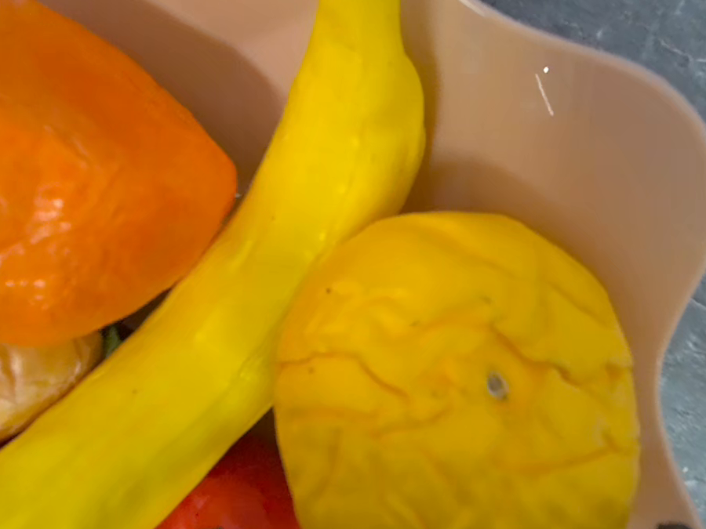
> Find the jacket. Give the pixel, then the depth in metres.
I don't see any jacket in this image.
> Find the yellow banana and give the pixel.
(238, 320)
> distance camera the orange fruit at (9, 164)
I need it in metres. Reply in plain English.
Its depth is about 0.086 metres.
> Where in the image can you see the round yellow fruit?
(457, 425)
